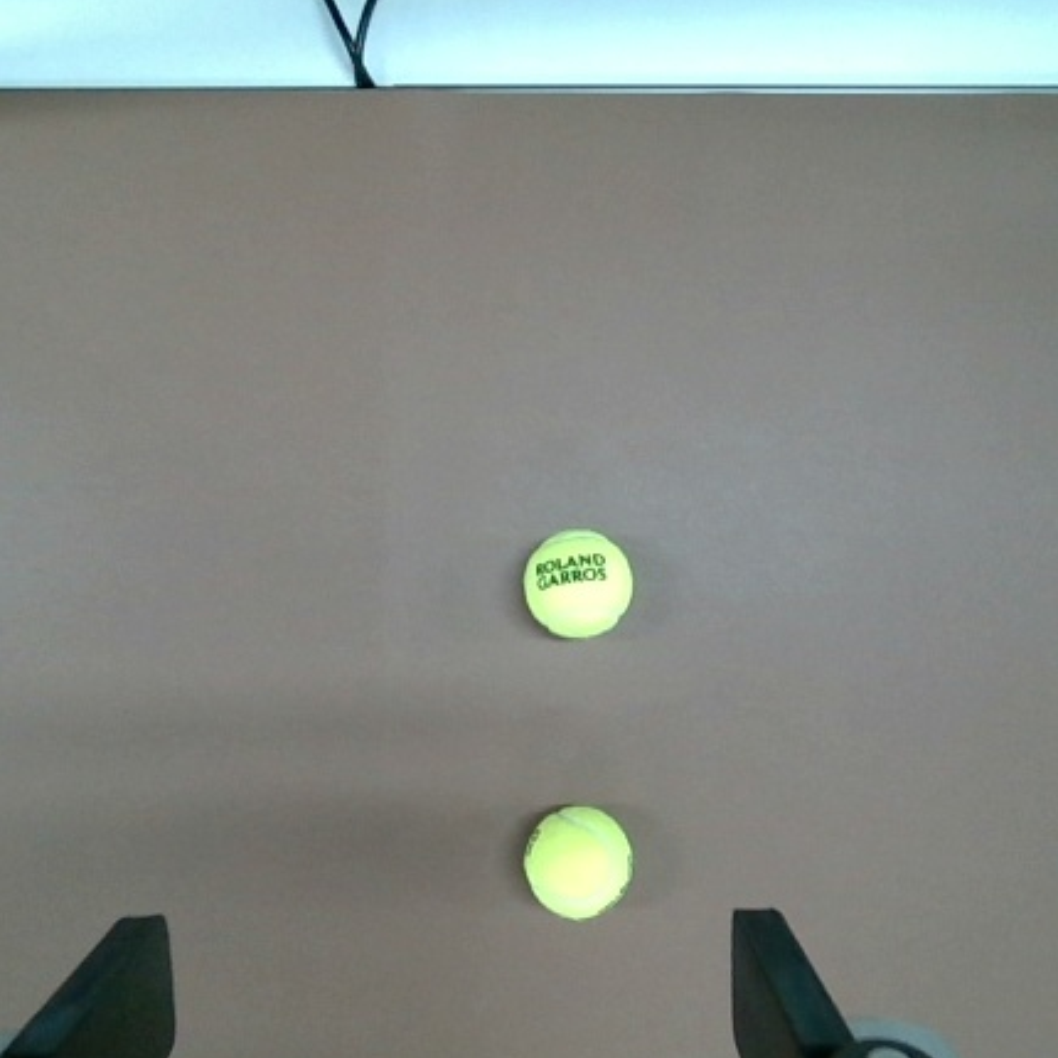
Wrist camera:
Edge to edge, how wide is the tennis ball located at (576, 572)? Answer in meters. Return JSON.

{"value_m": 0.065}

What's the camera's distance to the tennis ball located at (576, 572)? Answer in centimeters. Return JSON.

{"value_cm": 57.5}

